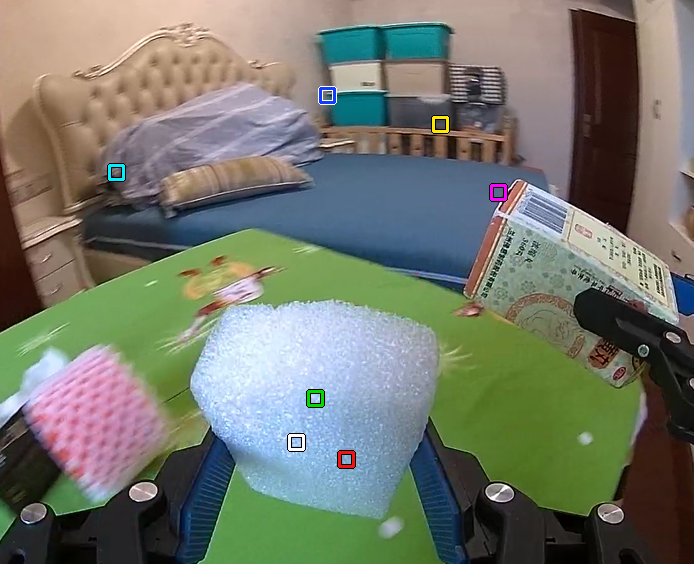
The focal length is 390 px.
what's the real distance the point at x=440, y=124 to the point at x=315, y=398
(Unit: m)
~3.341 m.
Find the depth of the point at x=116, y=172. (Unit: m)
~1.447 m.
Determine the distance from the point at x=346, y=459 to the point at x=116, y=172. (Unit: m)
~1.769 m.
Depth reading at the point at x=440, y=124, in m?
~3.033 m.
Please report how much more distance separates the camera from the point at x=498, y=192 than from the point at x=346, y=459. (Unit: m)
~1.343 m.
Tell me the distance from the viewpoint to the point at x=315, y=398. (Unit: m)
~0.087 m.
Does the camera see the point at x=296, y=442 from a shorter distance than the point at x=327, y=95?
Yes.
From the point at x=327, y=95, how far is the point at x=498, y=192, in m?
~2.602 m.
